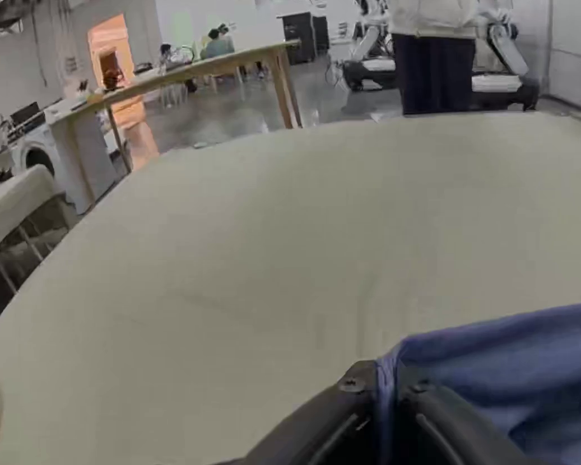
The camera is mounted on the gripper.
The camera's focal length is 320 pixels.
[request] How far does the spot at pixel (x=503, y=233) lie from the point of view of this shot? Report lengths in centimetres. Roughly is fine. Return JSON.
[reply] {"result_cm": 39}
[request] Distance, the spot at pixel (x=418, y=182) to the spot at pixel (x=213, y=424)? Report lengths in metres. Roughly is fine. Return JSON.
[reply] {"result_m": 0.52}
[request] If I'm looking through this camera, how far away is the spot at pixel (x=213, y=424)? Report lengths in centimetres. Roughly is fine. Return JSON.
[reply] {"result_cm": 28}
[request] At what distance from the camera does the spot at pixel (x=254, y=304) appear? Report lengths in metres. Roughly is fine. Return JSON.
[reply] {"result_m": 0.41}
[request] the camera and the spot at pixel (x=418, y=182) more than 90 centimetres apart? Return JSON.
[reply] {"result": false}
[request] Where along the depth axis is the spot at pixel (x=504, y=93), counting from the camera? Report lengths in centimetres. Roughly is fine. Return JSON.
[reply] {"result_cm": 192}
